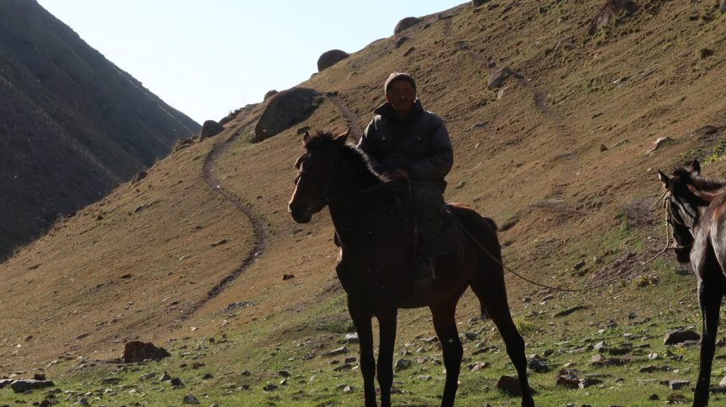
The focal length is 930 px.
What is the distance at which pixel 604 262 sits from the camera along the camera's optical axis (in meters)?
22.9

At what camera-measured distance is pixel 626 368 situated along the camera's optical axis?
14862mm

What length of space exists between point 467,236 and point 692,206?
9.50ft

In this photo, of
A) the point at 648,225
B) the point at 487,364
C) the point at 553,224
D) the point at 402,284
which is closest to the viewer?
the point at 402,284

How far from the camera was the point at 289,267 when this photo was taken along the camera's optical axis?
36.7m

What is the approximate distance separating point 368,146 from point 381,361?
2.60 meters

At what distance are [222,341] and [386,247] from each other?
53.3 ft

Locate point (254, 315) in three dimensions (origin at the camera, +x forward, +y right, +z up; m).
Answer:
(29.40, -3.42, -3.53)

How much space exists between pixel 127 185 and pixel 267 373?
5830cm

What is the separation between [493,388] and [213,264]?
29362 mm

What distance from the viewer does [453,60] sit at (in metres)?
71.1

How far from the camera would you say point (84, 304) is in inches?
1581

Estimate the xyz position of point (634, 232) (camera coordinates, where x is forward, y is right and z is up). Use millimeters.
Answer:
(23747, 7063, -741)

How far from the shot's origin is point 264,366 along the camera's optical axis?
20.8m

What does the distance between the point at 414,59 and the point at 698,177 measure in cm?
6666

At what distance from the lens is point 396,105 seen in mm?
10972

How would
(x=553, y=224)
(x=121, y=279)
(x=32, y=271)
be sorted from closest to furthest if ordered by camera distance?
(x=553, y=224)
(x=121, y=279)
(x=32, y=271)

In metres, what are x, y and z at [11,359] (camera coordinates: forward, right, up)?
(30.72, -11.42, -5.09)

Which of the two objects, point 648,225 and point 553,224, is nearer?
point 648,225

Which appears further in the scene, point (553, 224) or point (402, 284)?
point (553, 224)

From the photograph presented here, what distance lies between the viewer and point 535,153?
140ft

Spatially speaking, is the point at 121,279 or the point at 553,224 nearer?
the point at 553,224

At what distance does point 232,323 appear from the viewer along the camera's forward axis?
29083 millimetres
